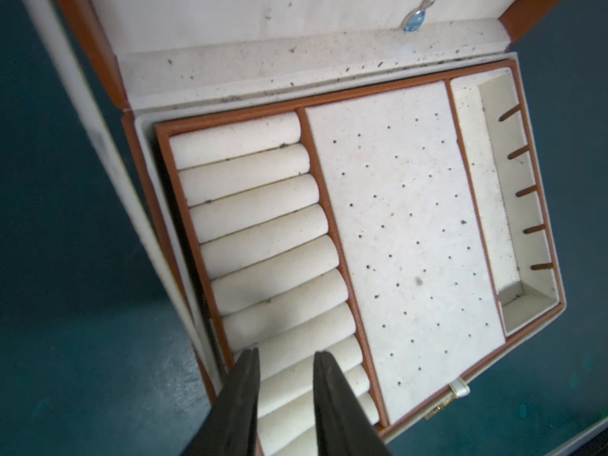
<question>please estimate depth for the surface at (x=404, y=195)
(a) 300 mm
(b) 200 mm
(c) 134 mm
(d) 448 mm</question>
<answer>c</answer>
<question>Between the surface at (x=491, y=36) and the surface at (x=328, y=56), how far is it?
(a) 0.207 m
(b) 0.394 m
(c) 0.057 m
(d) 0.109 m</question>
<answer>d</answer>
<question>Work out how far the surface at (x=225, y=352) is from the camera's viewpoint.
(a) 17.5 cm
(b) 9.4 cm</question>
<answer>b</answer>
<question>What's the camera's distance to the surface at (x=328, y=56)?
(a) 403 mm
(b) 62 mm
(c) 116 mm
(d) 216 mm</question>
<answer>c</answer>
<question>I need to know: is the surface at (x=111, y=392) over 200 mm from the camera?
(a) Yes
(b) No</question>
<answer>b</answer>
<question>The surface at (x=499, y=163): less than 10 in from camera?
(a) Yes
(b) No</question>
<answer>a</answer>
